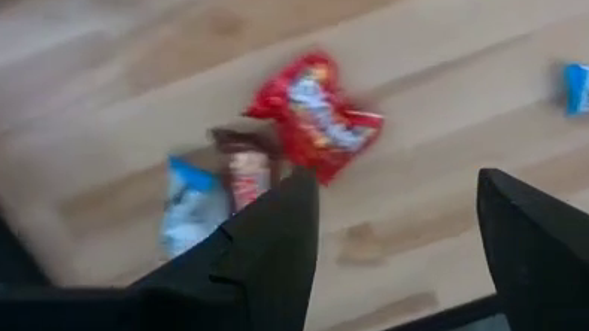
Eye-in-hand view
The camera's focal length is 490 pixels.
| required lateral move for the blue-and-white bar located at x=191, y=206 | left |
| required lateral move for the brown bar located at x=243, y=167 | left |
| required lateral move for the red packet located at x=315, y=118 | left |
| tool tip to the red packet located at x=315, y=118 along axis (centimeters) | 16 |
| the blue-and-white bar located at x=191, y=206 forward distance from tips along the approach axis (centimeters) | 16 |
| Image-frame vertical shift to point the fingers at the blue-and-white bar located at x=191, y=206 | down |
| approach-axis distance from the gripper tips to the brown bar located at x=243, y=167 (centimeters) | 16 |
